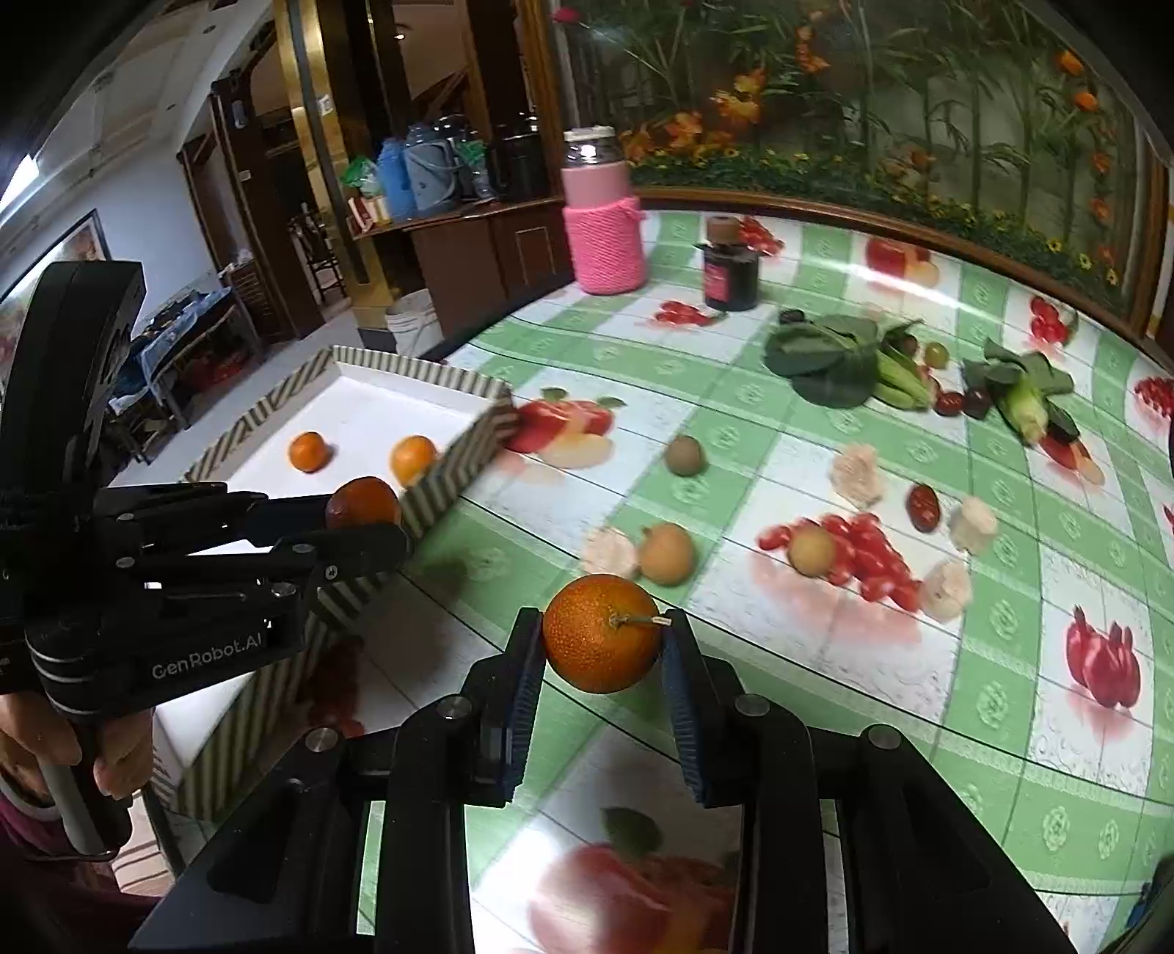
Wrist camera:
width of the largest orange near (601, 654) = 2.8 centimetres.
